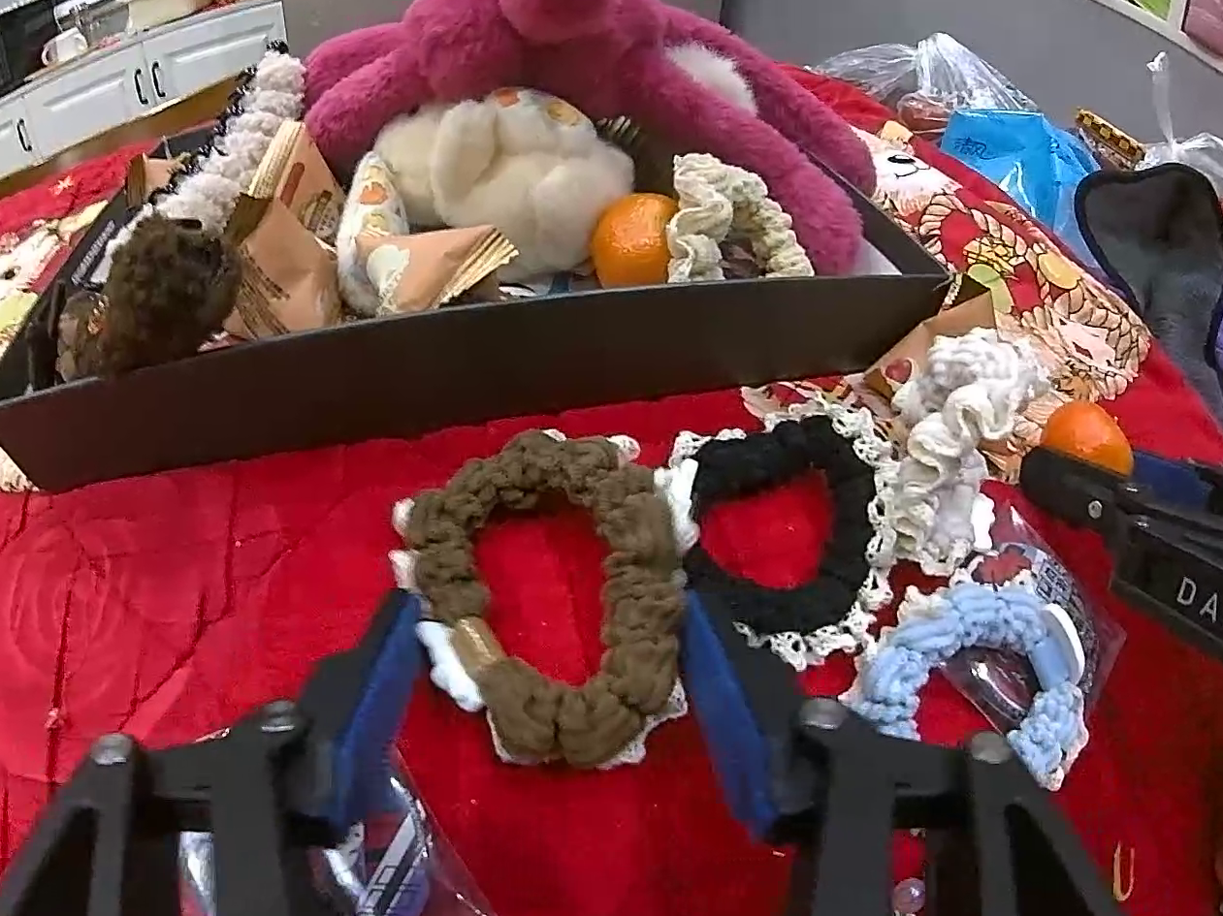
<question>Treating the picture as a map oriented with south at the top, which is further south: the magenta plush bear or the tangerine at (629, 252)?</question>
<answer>the magenta plush bear</answer>
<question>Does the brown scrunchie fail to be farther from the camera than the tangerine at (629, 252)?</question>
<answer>yes</answer>
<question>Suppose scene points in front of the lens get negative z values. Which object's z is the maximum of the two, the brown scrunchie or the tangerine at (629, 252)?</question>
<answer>the brown scrunchie</answer>
